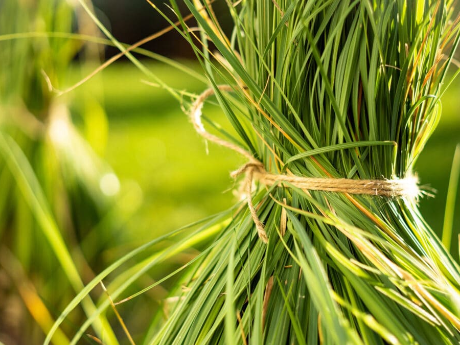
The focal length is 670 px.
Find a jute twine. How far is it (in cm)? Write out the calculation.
Pixel: (298, 181)
Edge pixels: (197, 130), (417, 197)
Apparent size = sqrt((417 - 197)^2 + (197 - 130)^2) = 230 px
True size ≈ 14.0 cm
Distance from the camera = focal length * true size / apparent size = 670 * 14.0 / 230 = 40.8 cm
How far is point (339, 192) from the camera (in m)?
0.395
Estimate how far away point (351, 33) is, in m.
0.384
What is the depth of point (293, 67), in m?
0.391
